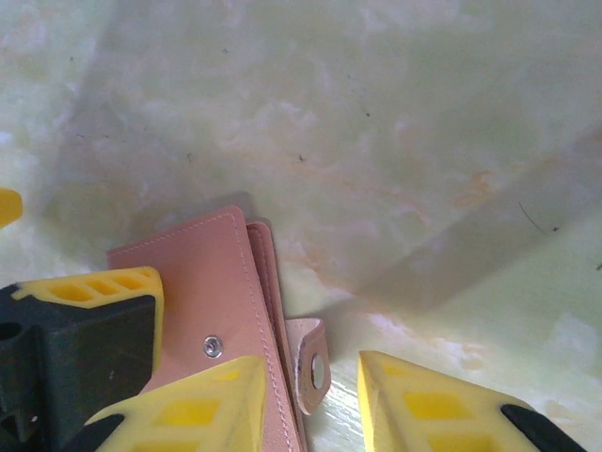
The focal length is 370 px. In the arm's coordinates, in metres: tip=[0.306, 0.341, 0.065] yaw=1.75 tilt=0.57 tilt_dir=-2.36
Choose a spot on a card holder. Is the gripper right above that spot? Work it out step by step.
Card holder: at (213, 261)
Going straight down, the gripper lands at: (355, 324)
Error right in the picture: about -0.058 m
Error up in the picture: about 0.025 m
Picture right, in the arm's axes = (cos(yaw), sin(yaw)) = (cos(1.75), sin(1.75)) = (-0.178, 0.984)
Picture up, in the arm's axes = (-sin(yaw), cos(yaw)) = (-0.984, -0.178)
Move = error right * picture right + error up * picture up = -0.058 * (-0.178, 0.984) + 0.025 * (-0.984, -0.178) = (-0.014, -0.062) m
Target = tip + move = (0.306, 0.341) + (-0.014, -0.062) = (0.292, 0.279) m
Distance to move = sqrt((-0.014)^2 + (-0.062)^2) = 0.064 m
Lined up (within 0.02 m)? 0.064 >= 0.02, so no
